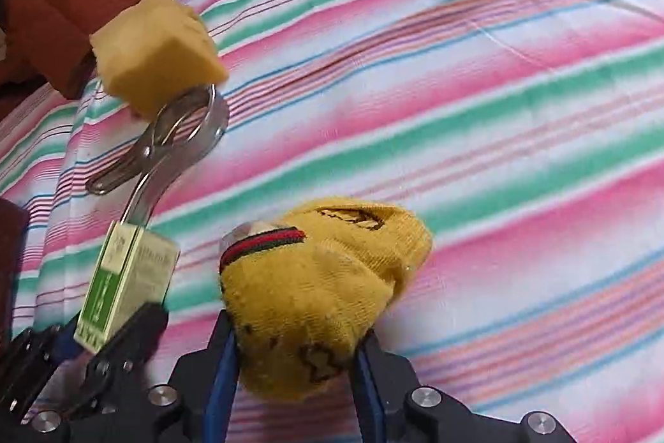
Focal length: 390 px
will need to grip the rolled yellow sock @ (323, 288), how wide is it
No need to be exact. 49mm
